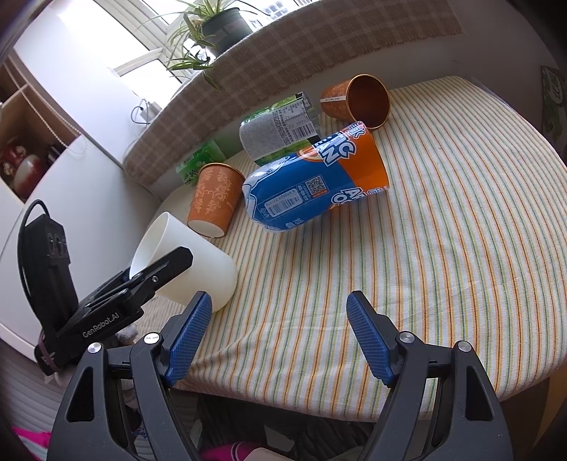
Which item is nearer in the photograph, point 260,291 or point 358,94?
point 260,291

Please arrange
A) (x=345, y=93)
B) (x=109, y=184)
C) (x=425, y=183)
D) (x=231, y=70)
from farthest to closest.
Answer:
(x=109, y=184)
(x=231, y=70)
(x=345, y=93)
(x=425, y=183)

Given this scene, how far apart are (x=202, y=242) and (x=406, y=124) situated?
0.27m

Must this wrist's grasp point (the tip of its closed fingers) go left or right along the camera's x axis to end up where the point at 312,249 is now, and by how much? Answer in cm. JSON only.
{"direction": "right", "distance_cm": 2.8}

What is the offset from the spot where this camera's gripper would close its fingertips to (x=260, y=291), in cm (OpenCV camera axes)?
(-1.9, 1.6, 7.1)

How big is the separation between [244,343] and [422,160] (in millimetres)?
238

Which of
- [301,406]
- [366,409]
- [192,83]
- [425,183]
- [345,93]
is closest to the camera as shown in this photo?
[366,409]

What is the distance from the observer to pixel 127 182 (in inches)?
22.66

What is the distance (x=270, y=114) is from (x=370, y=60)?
23.8 centimetres

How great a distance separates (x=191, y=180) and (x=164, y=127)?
163mm

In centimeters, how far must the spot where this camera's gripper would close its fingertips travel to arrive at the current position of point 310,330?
4.6

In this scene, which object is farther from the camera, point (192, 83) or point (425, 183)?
point (192, 83)

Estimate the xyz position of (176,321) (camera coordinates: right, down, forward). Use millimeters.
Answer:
(-45, 38, 83)

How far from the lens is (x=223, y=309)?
0.21m

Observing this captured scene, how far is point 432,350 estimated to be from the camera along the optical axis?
0.201 feet

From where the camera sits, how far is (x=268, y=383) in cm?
14.1

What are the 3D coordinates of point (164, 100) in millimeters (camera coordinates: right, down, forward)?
(-456, -538, 661)

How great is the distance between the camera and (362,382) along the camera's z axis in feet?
0.35

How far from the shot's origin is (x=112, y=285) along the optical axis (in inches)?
6.65

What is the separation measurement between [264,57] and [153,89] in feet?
2.73

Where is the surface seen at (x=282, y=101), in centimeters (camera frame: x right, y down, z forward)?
(0.5, -17.5, 24.5)

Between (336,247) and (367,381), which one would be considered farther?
(336,247)

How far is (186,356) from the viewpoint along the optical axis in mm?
74

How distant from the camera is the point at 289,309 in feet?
0.56

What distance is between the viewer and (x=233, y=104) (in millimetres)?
387

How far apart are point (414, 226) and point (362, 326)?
102mm

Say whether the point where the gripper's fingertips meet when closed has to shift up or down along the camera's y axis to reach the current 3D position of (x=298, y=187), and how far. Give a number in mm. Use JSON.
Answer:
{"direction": "up", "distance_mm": 75}
